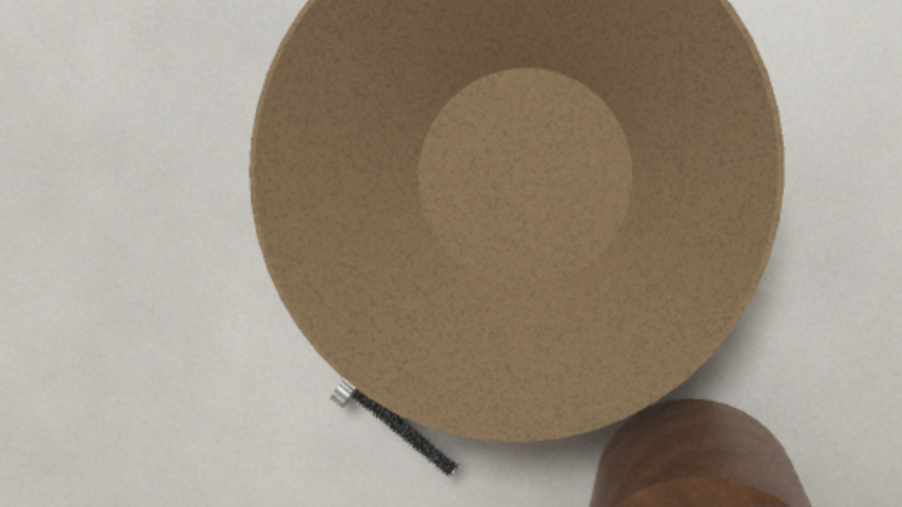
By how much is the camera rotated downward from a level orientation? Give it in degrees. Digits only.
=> 76
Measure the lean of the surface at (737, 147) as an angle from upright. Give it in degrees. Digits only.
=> 41
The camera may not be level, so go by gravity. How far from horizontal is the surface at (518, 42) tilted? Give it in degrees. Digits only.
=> 48
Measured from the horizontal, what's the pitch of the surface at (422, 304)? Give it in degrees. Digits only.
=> 48
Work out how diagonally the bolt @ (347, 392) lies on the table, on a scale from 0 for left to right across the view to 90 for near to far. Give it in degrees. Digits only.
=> 38
